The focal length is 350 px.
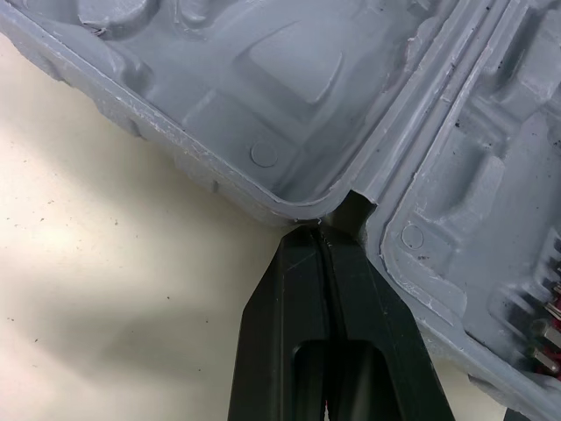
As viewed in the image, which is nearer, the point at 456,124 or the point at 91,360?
the point at 91,360

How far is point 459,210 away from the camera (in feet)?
0.353

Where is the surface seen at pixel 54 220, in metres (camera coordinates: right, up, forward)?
(-0.058, -0.003, 0.087)

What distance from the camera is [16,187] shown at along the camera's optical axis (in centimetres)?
8.7

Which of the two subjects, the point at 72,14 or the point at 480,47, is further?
the point at 480,47

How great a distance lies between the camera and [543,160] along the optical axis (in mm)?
124

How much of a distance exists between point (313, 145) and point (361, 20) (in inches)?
2.12

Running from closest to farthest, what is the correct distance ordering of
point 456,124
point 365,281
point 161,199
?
point 365,281 → point 161,199 → point 456,124

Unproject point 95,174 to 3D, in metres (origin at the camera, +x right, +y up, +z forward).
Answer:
(-0.050, 0.010, 0.091)

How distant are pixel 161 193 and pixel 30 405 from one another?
0.185 ft

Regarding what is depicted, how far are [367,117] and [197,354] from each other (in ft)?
0.263

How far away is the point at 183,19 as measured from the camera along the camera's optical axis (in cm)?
10.1

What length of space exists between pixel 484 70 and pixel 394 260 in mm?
80

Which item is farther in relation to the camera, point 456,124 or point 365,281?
point 456,124

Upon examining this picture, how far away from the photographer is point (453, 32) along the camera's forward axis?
0.109m

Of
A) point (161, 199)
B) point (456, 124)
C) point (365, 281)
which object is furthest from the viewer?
point (456, 124)

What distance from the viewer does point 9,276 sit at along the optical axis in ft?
0.268

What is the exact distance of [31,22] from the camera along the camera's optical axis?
2.82 inches

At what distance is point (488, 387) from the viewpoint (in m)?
0.084

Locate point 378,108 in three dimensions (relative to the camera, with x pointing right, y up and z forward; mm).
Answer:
(28, 29, 99)

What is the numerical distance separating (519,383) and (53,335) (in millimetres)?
110

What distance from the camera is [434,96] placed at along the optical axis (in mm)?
99

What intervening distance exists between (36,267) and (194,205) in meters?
0.041
